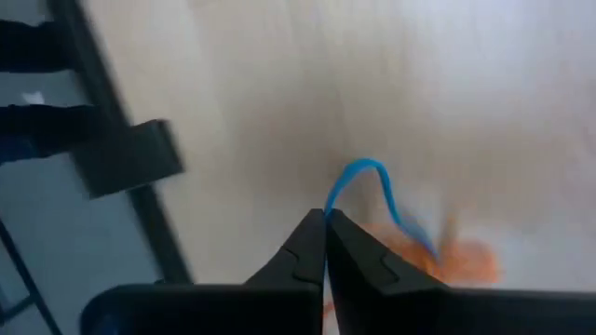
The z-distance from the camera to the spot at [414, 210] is 11.5 cm.
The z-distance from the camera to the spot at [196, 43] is 11.5 cm.
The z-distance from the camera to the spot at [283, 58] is 10.9 cm.
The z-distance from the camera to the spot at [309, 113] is 11.3 cm.
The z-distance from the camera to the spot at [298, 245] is 7.5 cm.
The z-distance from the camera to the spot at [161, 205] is 14.1 cm.
